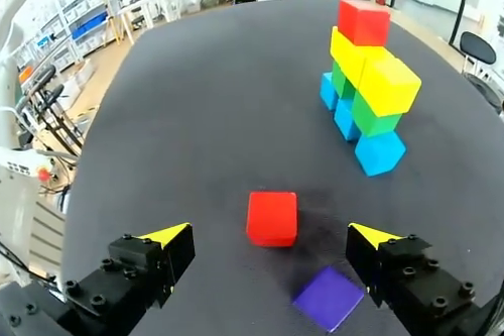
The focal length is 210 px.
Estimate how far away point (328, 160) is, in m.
0.183
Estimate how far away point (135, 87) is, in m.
0.275
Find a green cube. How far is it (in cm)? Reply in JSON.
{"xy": [370, 124], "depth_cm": 14.9}
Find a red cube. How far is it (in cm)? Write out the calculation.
Location: (272, 217)
Edges: (247, 219), (296, 219)
Size in the image = 296 − 247 = 49 px
Physical size ≈ 3.0 cm
Distance from the camera = focal length × physical size ÷ size in the image = 210 × 3.0 ÷ 49 = 12.9 cm
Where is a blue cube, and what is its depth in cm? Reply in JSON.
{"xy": [379, 153], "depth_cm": 15.6}
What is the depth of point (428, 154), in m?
0.182
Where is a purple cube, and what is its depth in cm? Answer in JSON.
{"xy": [330, 296], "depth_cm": 9.3}
